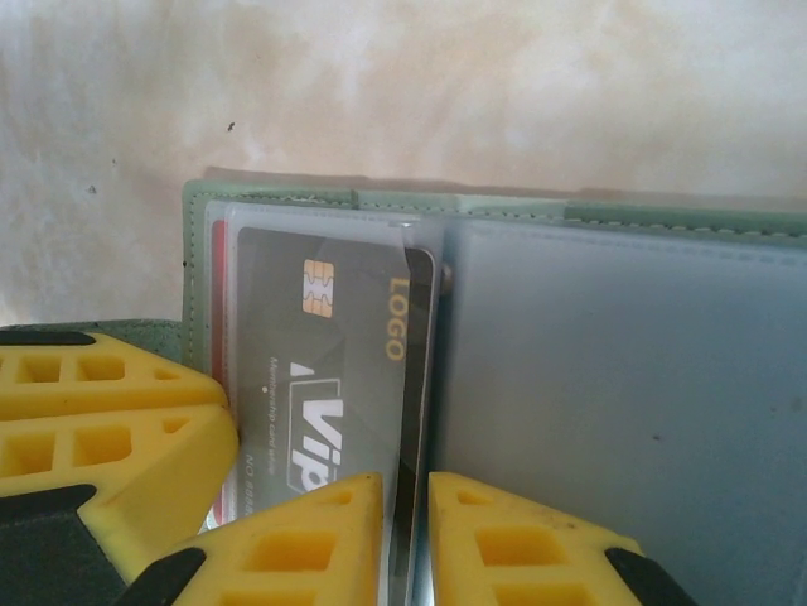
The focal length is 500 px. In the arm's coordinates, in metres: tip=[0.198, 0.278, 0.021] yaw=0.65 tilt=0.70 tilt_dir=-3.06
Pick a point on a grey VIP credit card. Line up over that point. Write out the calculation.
Grey VIP credit card: pixel (329, 344)
Spot straight below the gripper: (407, 496)
Gap right in the image: about -0.020 m
Gap up in the image: about 0.027 m
Image right, in the arm's axes = (cos(yaw), sin(yaw)) = (cos(0.65), sin(0.65)) = (0.796, 0.605)
Image up, in the arm's axes = (-sin(yaw), cos(yaw)) = (-0.605, 0.796)
Move = gap right * image right + gap up * image up = -0.020 * (0.796, 0.605) + 0.027 * (-0.605, 0.796) = (-0.032, 0.009) m
Target = tip + move = (0.198, 0.278) + (-0.032, 0.009) = (0.166, 0.287) m
Length of the move = sqrt((-0.032)^2 + 0.009^2) = 0.033 m
Lined up before the move (within 0.02 m)? 0.033 >= 0.02, so no
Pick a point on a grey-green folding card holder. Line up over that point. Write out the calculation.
Grey-green folding card holder: pixel (621, 365)
Spot straight below the gripper: (407, 496)
Gap right in the image: about 0.037 m
Gap up in the image: about 0.029 m
Image right, in the arm's axes = (cos(yaw), sin(yaw)) = (cos(0.65), sin(0.65)) = (0.796, 0.605)
Image up, in the arm's axes = (-sin(yaw), cos(yaw)) = (-0.605, 0.796)
Move = gap right * image right + gap up * image up = 0.037 * (0.796, 0.605) + 0.029 * (-0.605, 0.796) = (0.012, 0.045) m
Target = tip + move = (0.198, 0.278) + (0.012, 0.045) = (0.210, 0.323) m
Length of the move = sqrt(0.012^2 + 0.045^2) = 0.047 m
Lined up before the move (within 0.02 m)? 0.047 >= 0.02, so no
